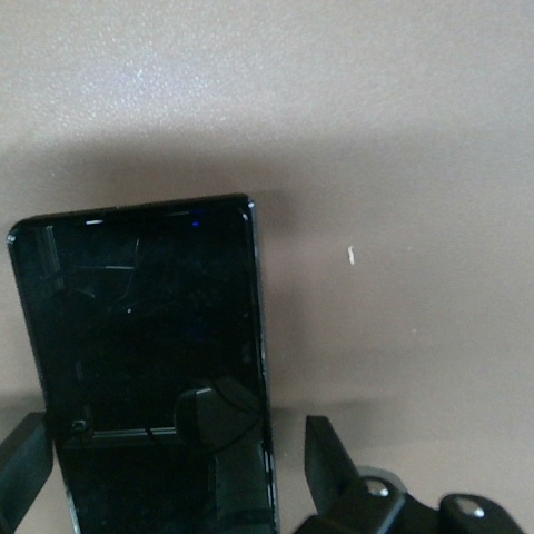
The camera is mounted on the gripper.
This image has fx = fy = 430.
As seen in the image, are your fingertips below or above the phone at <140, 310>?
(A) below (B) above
A
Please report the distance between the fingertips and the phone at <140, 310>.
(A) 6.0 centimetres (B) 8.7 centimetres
A
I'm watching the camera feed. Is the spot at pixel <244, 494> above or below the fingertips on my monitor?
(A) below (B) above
A
